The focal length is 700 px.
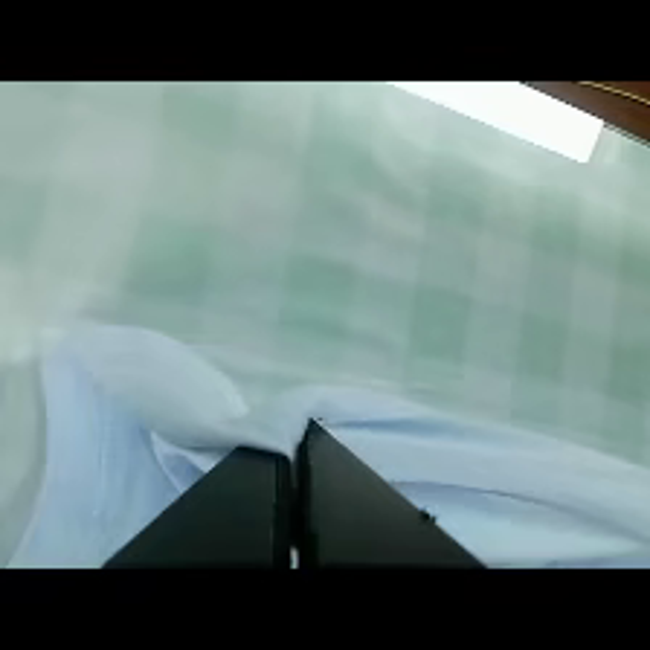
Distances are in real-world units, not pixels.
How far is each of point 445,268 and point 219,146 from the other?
14.4cm

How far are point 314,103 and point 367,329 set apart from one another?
121 millimetres

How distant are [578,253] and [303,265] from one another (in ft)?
0.64

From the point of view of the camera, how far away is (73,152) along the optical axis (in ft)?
1.01

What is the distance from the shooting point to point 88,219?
310mm

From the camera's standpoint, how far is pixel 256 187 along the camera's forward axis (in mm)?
346

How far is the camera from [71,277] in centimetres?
30.5

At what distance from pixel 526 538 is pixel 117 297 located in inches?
10.25

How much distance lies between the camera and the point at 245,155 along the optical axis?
345mm

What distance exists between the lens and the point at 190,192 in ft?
1.08

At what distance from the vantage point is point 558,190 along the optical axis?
1.429ft

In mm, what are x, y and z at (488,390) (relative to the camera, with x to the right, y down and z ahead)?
(107, 31, 402)

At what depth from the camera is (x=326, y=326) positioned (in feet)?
1.18

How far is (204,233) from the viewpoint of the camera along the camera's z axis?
33.3 centimetres

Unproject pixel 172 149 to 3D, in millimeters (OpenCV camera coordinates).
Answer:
(-61, -88, 328)

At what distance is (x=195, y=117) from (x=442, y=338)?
0.18 metres

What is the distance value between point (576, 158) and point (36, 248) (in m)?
0.33

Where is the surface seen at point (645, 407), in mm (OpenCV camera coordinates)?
(225, 47, 458)
